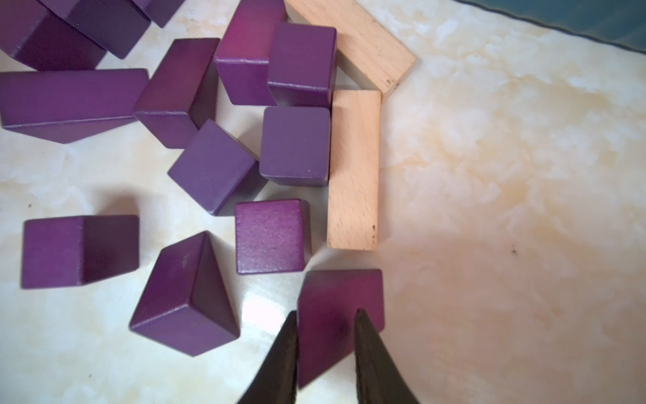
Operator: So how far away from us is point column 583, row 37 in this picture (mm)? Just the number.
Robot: 126
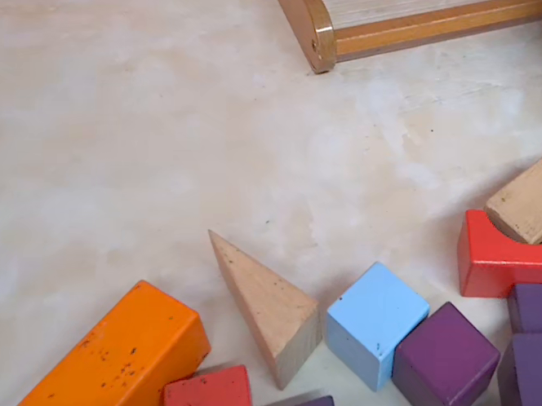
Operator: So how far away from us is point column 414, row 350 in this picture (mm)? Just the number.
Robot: 201
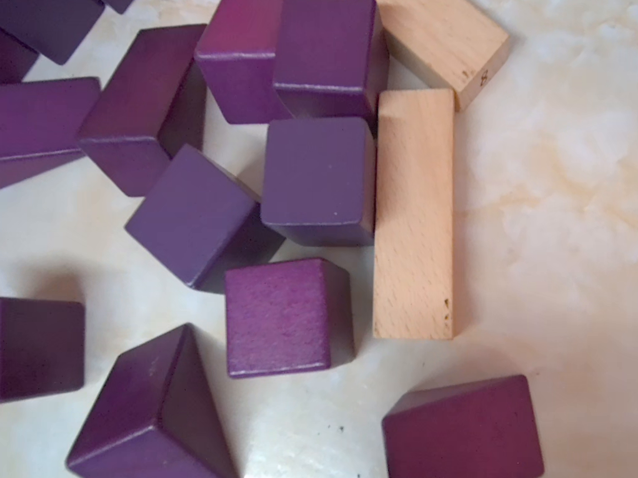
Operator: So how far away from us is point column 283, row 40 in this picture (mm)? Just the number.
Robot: 138
